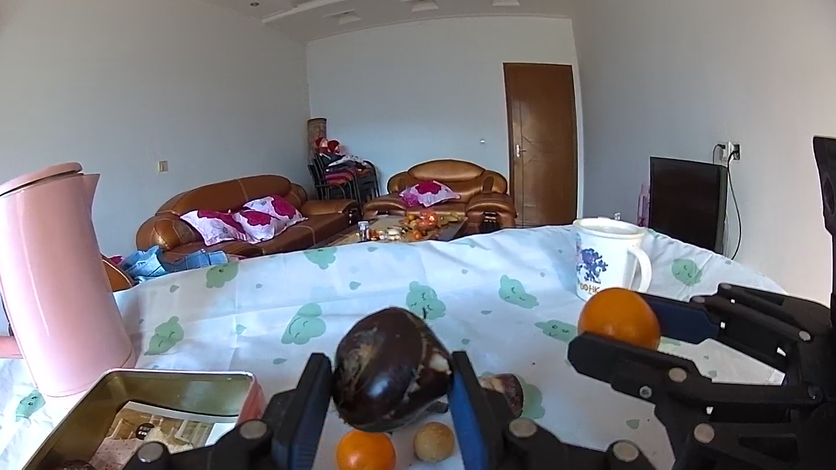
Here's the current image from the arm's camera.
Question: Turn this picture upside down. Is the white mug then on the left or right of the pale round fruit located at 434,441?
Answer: left

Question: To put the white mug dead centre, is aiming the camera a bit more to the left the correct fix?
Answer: no

